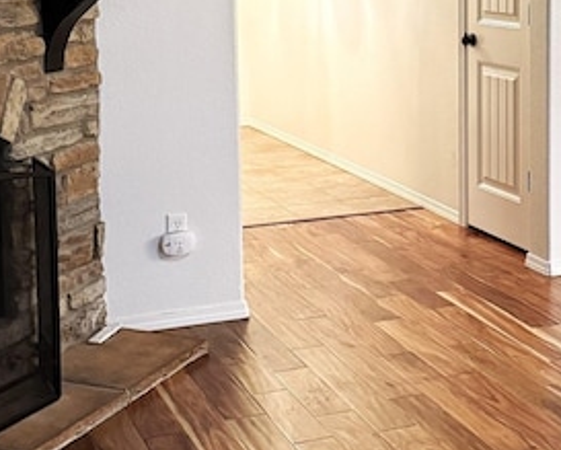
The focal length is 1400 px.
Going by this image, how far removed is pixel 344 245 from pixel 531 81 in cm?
114

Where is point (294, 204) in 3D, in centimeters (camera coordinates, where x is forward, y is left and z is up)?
(715, -7, 10)

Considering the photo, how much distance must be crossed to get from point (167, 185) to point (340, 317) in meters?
0.78

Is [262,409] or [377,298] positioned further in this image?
[377,298]

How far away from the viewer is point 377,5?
745 cm

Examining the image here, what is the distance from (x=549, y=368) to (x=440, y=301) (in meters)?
0.89

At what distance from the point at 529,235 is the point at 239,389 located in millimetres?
1992

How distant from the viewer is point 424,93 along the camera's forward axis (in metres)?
6.93

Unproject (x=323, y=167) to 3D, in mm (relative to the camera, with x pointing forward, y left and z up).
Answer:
(8288, -257, 340)

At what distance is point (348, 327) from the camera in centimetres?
487

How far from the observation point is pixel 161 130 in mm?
4781

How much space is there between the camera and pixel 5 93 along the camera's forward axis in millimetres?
4075

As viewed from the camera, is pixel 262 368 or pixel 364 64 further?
pixel 364 64

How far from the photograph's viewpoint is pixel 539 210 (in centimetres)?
558

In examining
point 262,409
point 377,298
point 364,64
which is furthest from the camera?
point 364,64

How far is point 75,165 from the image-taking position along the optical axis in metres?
4.49

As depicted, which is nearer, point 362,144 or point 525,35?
point 525,35

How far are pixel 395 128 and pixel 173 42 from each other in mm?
2791

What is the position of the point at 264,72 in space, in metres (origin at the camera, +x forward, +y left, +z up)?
(9.83, 0.11, 1.06)

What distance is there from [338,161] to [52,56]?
4.12 meters

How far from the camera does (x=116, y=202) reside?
187 inches

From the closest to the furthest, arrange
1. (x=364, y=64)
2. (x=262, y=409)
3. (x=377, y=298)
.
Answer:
(x=262, y=409), (x=377, y=298), (x=364, y=64)

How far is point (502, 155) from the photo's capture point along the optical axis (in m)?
6.07
